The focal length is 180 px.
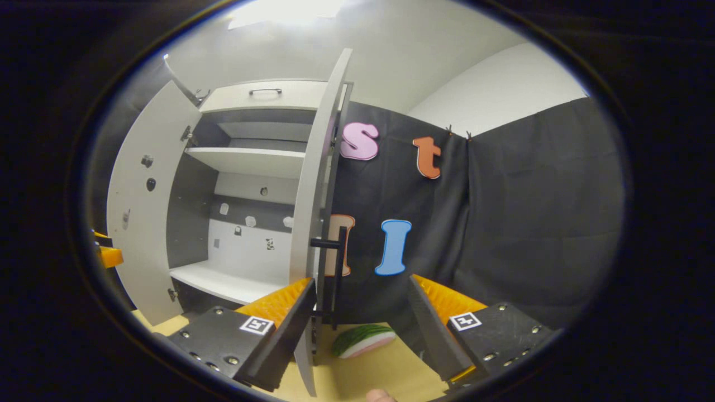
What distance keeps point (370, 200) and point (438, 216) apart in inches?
14.23

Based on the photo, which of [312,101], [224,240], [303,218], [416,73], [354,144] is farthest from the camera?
[416,73]

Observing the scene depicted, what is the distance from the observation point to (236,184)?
608 mm

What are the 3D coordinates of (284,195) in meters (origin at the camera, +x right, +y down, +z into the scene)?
(-0.288, -0.044, 0.648)

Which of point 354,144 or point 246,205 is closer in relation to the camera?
point 246,205

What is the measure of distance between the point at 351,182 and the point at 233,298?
67.2 centimetres

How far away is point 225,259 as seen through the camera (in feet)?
1.823

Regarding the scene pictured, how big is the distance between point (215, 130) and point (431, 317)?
81.1 cm

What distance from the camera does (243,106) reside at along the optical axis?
1.249 ft

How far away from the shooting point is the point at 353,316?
0.733 meters

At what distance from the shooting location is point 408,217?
0.809 m

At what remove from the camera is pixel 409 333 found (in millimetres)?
770

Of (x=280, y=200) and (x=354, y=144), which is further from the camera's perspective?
(x=354, y=144)

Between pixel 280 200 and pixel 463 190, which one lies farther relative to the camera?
pixel 463 190

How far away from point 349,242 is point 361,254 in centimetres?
8.1

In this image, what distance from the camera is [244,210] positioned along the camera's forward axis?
60.6cm

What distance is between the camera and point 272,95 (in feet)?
1.323

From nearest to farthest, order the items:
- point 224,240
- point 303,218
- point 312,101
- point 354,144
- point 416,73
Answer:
1. point 303,218
2. point 312,101
3. point 224,240
4. point 354,144
5. point 416,73

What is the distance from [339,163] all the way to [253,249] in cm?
54.5

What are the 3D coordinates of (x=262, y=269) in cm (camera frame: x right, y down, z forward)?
(-37.5, 28.8, 58.7)

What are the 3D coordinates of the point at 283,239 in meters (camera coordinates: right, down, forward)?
(-0.286, 0.150, 0.627)

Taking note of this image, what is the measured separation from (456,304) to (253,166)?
620mm

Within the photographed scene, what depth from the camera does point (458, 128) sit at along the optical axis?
1116 millimetres
